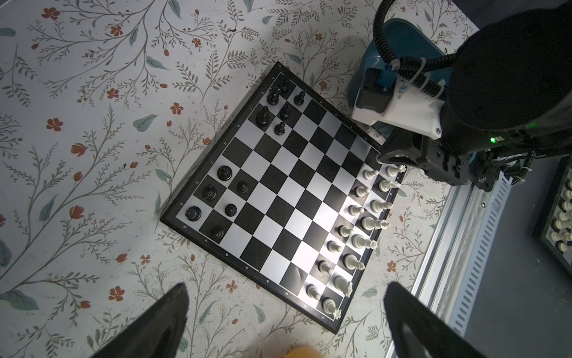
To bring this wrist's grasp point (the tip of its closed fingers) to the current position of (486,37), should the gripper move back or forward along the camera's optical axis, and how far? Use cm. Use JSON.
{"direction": "forward", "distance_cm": 2.6}

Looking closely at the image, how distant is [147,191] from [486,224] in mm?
612

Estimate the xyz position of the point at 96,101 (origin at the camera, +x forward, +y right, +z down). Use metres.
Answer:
(0.268, -0.253, -0.097)

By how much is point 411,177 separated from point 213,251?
0.363 metres

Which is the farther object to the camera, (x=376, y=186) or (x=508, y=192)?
(x=508, y=192)

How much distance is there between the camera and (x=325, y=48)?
371mm

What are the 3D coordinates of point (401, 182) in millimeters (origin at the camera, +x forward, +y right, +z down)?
(349, 200, 5)

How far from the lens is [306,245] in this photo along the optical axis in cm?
29.3

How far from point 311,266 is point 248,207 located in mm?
120

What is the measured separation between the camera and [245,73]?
32.6 centimetres

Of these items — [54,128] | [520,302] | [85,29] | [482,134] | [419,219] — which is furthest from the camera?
[520,302]

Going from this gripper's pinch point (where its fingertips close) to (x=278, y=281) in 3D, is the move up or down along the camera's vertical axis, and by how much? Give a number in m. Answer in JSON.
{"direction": "down", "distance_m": 0.081}

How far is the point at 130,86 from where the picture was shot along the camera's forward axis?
0.281 m

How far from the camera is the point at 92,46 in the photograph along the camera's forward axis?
27.6 centimetres

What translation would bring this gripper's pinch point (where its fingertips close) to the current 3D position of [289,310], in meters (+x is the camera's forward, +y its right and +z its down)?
(0.196, 0.005, 0.126)

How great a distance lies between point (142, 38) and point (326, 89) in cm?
29.4

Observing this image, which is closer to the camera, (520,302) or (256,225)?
(256,225)

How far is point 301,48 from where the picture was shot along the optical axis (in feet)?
1.175

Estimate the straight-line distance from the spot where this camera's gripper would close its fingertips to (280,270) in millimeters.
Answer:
198

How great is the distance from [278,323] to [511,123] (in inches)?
12.25

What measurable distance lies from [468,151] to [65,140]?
0.472 meters

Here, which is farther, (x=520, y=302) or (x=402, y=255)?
(x=520, y=302)

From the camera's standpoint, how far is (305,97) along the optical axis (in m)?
0.328

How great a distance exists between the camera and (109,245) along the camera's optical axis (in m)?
0.249

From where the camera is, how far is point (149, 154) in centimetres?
27.4

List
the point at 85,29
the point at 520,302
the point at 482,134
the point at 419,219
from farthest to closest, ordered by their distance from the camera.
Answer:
the point at 520,302
the point at 419,219
the point at 85,29
the point at 482,134

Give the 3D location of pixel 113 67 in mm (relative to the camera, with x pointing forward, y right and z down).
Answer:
(279, -240, -146)
